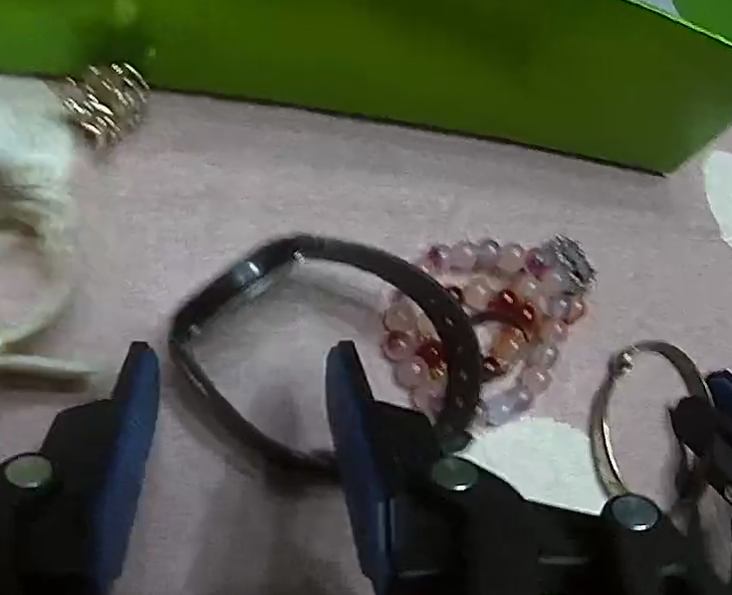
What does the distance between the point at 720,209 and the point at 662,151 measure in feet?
0.196

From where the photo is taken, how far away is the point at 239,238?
0.158 meters

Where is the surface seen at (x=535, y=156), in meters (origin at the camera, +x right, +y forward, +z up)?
(0.062, 0.210, 0.048)

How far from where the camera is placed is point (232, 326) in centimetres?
14.9

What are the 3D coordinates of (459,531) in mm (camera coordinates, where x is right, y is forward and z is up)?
(13, 76, -31)

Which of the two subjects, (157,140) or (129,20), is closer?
(129,20)

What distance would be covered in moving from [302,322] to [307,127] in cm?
6.1

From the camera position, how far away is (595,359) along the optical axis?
19.0cm

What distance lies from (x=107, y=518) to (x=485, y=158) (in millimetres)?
167

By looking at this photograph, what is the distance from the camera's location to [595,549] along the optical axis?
0.247 feet

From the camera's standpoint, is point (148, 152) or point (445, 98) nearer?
point (148, 152)

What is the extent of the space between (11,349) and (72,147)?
0.059 m

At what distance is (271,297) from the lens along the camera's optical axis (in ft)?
0.512

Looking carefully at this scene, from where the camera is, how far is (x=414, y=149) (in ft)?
0.625

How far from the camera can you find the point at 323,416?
0.495 feet

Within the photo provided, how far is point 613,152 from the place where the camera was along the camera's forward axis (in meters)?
0.216

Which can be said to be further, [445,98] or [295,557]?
[445,98]
